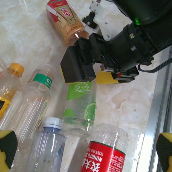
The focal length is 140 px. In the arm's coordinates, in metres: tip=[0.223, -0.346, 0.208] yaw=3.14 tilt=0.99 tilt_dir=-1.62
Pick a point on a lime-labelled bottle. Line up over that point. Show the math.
Lime-labelled bottle: at (80, 107)
Going straight down, the gripper lands at: (78, 158)
Offset right in the picture ≈ -0.001 m
Offset up in the picture ≈ 0.075 m
Picture right, in the arm's axes = (cos(yaw), sin(yaw)) = (cos(3.14), sin(3.14)) = (-1.000, 0.002)
Picture up, in the arm's axes = (-sin(yaw), cos(yaw)) = (-0.002, -1.000)
Move = offset right × picture right + offset up × picture up = -0.001 × (-1.000, 0.002) + 0.075 × (-0.002, -1.000) = (0.001, -0.075) m
New position = tip + move = (0.223, -0.346) + (0.001, -0.075) = (0.224, -0.421) m
Length of the move = √(0.001² + (-0.075)²) = 0.075 m
Already lined up (within 0.02 m)? 0.075 ≥ 0.02, so no
